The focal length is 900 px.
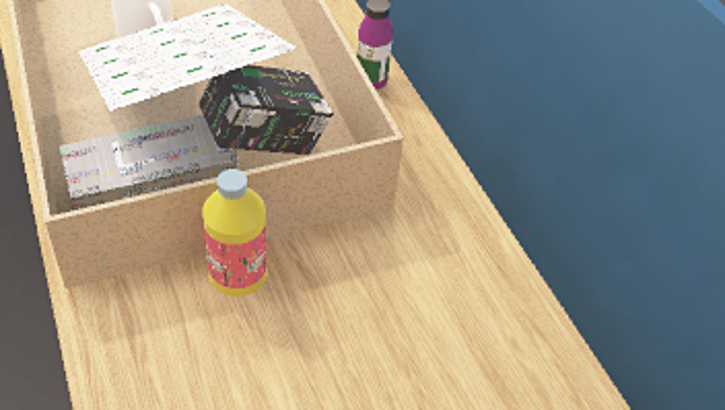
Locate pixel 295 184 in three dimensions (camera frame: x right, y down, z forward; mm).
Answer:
(-76, -24, 1001)

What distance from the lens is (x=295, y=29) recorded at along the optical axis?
130.4 centimetres

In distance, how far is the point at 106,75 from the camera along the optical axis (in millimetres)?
1011

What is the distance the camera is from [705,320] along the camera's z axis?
3.733ft

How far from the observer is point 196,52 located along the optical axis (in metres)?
1.015

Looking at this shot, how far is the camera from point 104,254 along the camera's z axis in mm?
970

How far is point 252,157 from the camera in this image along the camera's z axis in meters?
1.134

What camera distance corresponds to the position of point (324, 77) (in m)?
1.225

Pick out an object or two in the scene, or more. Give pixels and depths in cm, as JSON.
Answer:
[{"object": "box", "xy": [143, 161], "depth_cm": 101.6}, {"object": "bottle", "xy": [375, 42], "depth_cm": 116.8}]

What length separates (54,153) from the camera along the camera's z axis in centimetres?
111.6

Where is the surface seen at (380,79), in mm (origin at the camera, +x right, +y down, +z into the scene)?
(21, -171, 1221)

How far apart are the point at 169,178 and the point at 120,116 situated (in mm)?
198
